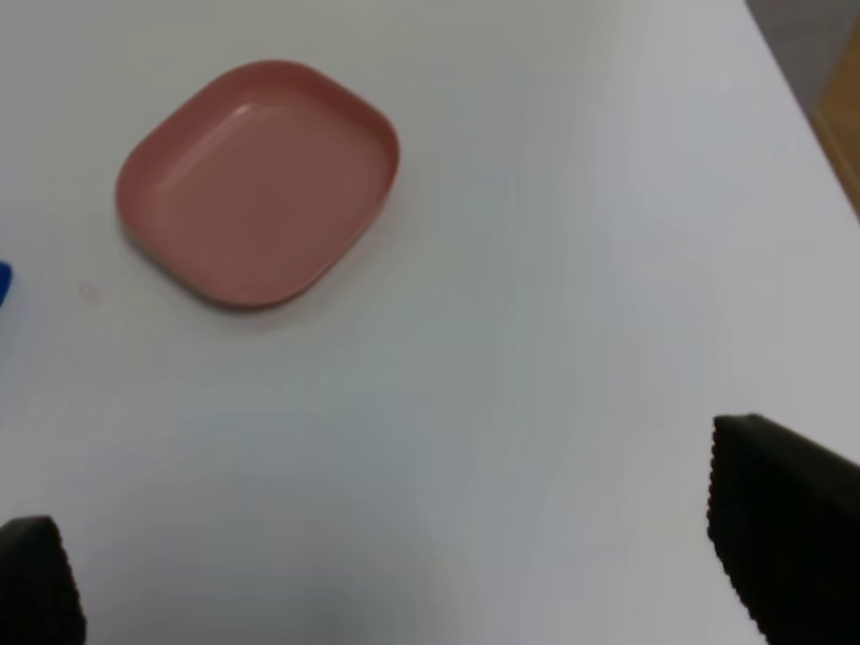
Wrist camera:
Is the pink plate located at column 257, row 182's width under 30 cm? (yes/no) yes
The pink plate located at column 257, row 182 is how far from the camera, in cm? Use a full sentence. In camera coordinates, the pink plate located at column 257, row 182 has a depth of 45.2 cm.
